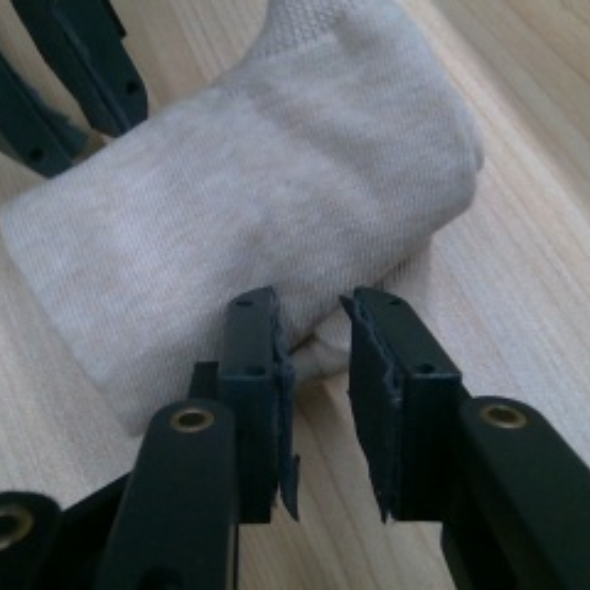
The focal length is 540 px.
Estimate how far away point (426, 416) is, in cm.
6.8
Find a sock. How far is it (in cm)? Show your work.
Position in the image: (291, 178)
Edge pixels: (68, 339), (433, 56)
Apparent span = √((433 − 68)² + (339 − 56)²) = 462 px
Actual span ≈ 8.2 cm
Distance from the camera = focal length × actual span ÷ apparent span = 540 × 8.2 ÷ 462 = 9.6 cm
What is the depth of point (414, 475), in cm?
7.1
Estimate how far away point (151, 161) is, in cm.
10.2
